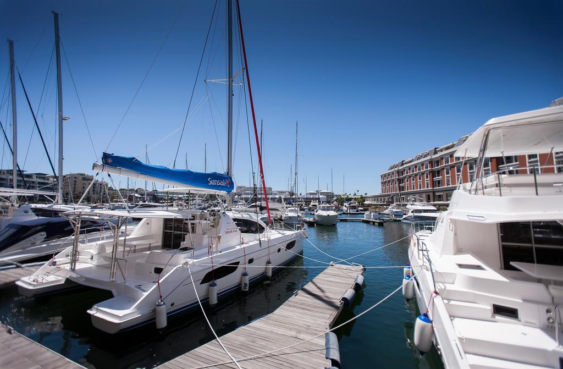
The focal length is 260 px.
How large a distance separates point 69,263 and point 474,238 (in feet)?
37.2

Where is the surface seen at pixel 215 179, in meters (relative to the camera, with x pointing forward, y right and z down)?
(9.15, -2.33, -0.19)

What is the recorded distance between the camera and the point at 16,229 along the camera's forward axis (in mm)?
11734

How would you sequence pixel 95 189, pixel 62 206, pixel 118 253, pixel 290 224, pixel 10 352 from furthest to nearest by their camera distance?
pixel 95 189
pixel 290 224
pixel 62 206
pixel 118 253
pixel 10 352

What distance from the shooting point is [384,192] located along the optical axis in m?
73.7

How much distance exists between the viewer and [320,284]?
930 centimetres

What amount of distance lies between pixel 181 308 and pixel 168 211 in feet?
8.95

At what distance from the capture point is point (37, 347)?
4859 millimetres

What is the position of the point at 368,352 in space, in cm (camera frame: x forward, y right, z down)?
(595, 199, 387)

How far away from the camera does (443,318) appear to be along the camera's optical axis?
4152 millimetres

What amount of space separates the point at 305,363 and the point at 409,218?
1379 inches

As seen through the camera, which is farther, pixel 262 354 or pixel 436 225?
pixel 436 225

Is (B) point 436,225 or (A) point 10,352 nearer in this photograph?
(A) point 10,352

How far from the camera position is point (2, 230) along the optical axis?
1166 centimetres

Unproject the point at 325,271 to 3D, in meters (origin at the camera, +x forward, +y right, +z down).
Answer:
(10.70, 1.83, 3.62)

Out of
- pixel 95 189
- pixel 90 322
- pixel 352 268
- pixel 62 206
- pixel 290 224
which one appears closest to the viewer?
pixel 90 322

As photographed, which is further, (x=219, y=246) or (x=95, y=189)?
(x=95, y=189)

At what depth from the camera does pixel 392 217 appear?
4262 cm

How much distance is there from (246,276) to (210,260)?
1.84 m

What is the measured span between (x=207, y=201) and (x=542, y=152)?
1448cm

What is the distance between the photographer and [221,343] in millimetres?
5172

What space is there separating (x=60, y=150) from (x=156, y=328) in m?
13.8

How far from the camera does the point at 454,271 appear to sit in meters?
5.16
